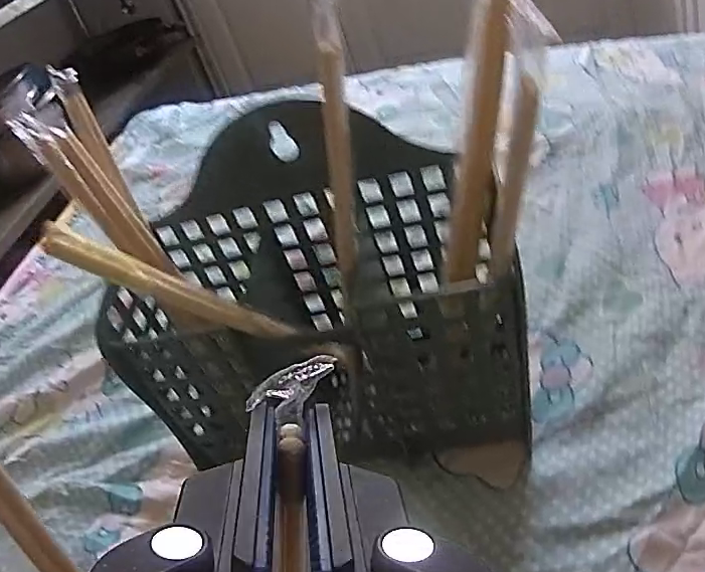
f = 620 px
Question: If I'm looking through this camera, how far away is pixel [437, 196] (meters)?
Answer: approximately 0.276 m

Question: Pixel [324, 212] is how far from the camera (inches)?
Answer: approximately 11.2 in

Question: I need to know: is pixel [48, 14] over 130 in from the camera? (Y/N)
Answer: N

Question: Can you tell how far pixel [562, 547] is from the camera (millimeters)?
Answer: approximately 239 mm

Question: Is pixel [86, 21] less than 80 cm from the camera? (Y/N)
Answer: N

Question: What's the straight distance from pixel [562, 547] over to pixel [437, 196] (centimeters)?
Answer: approximately 16.5 cm

